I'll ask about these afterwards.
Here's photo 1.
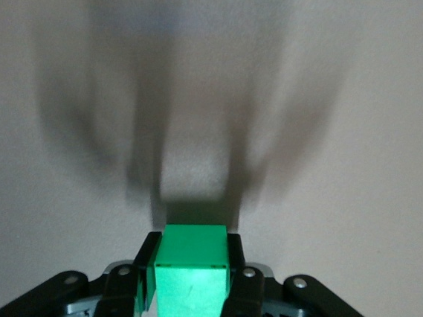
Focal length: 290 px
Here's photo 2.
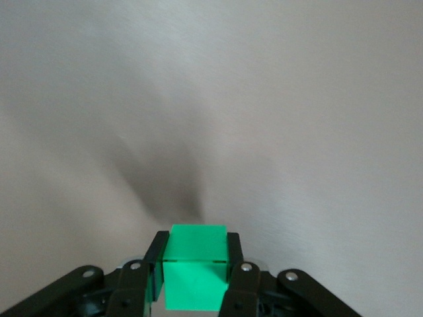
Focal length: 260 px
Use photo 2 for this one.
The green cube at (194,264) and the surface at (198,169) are 7.3 centimetres apart.
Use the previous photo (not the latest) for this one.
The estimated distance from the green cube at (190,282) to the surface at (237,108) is 8.2 centimetres.
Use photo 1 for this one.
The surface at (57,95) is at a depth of 13.9 centimetres.
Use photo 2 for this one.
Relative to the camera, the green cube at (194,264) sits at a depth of 12.3 centimetres.
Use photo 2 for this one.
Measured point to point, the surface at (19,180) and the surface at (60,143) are 4.0 centimetres apart.
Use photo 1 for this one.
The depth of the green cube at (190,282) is 12.3 centimetres.
